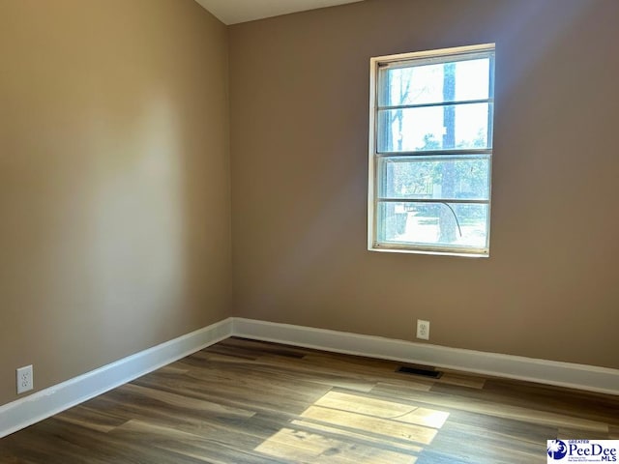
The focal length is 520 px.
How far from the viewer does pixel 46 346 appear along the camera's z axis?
8.89 feet

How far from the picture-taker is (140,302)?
3301mm

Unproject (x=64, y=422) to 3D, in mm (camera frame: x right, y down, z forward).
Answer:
(-1241, 967, 2617)

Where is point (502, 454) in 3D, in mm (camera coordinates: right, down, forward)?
(850, 982, 2277)

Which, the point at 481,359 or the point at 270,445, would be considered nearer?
the point at 270,445

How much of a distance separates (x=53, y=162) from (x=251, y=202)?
1597mm

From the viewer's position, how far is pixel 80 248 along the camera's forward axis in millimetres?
2871

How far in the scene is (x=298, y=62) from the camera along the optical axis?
3742 mm

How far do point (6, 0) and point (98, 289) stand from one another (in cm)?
154

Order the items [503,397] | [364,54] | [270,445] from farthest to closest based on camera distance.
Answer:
[364,54] > [503,397] > [270,445]

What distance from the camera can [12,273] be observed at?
8.29 ft

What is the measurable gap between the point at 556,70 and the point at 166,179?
2.50 m

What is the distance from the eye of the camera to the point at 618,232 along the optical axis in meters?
2.91

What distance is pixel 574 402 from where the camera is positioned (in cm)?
281

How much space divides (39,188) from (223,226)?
5.26 ft

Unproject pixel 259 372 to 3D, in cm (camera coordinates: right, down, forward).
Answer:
(-32, 90, 332)

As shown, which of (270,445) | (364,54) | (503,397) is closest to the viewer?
(270,445)

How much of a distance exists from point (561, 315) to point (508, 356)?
41 centimetres

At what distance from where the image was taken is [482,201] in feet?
10.7

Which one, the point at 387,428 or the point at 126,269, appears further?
the point at 126,269

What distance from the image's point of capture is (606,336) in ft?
9.75

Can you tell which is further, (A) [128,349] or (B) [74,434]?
(A) [128,349]

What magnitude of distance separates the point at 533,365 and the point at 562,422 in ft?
1.98
